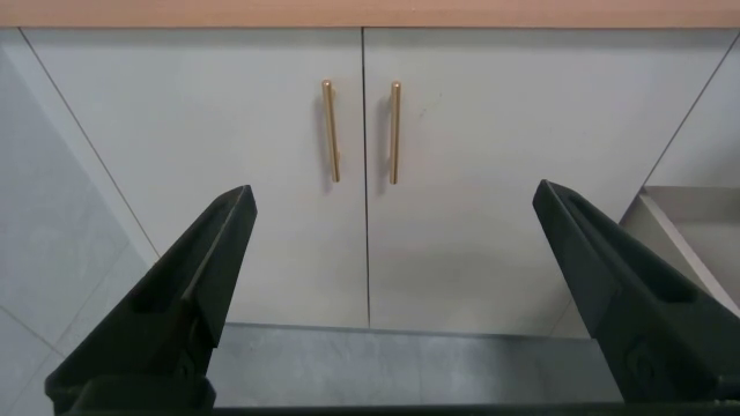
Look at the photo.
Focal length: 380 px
1. depth from camera for the surface at (x=234, y=327)
Measure in centimeters. Number only.
89.7
2. I'd like the distance from the camera to the surface at (x=261, y=154). Measure in centimeters. Number only.
48.8
3. If you measured from the camera, would the surface at (x=332, y=329) or the surface at (x=371, y=116) be closer?
surface at (x=371, y=116)
4. distance from camera to the surface at (x=361, y=258)? Measure in centimeters. Number only.
62.8
5. need distance the surface at (x=234, y=327) to the surface at (x=371, y=116)
Measure in centimeters. Number only.
67.4
6. How far back from the lens is the surface at (x=26, y=234)? Measure in centimeters. Number only.
44.3
7. Give me the depth of the surface at (x=375, y=67). Measure in centimeters. Number only.
40.4
8. If you stretched a string from the surface at (x=375, y=67) straight to the surface at (x=361, y=258), how long would it be? Measure in centimeters. Number only.
32.1
